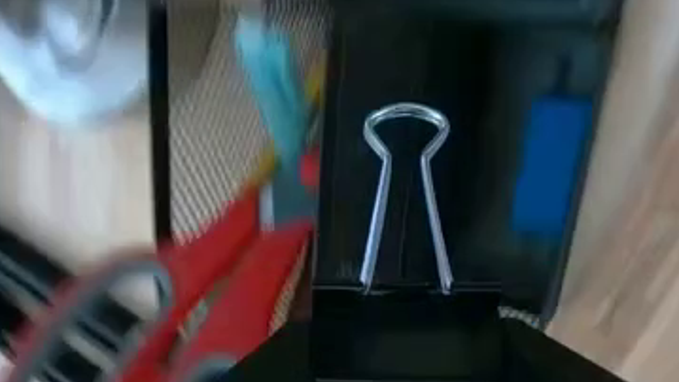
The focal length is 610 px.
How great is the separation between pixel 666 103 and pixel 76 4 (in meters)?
0.223

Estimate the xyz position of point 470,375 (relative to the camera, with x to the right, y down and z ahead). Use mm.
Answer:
(20, 29, 93)

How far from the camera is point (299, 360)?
86 millimetres

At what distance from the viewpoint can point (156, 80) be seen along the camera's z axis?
0.893ft

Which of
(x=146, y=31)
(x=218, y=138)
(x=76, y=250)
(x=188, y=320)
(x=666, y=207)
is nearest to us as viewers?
(x=188, y=320)

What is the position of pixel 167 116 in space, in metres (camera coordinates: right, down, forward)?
(-0.082, -0.035, 0.300)

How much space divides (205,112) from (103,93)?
4.4 centimetres

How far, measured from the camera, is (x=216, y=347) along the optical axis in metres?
0.150

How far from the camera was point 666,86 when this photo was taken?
0.644 feet

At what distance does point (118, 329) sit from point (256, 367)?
29.3 cm

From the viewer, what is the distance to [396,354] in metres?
0.094

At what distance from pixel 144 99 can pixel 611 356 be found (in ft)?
0.770

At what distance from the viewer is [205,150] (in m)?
0.295

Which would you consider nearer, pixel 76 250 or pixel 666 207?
pixel 666 207

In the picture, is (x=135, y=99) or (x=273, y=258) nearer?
(x=273, y=258)

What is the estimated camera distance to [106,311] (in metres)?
0.353

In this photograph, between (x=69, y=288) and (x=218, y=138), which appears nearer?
(x=218, y=138)

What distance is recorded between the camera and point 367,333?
95 millimetres

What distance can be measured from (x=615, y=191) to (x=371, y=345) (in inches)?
5.86

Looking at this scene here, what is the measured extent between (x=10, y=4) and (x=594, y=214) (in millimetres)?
232

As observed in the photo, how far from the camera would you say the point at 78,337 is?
36.3 cm

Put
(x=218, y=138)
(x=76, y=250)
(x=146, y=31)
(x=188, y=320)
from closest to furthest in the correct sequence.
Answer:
(x=188, y=320), (x=146, y=31), (x=218, y=138), (x=76, y=250)

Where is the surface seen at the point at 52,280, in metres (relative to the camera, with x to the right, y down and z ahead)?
(-0.171, 0.054, 0.364)
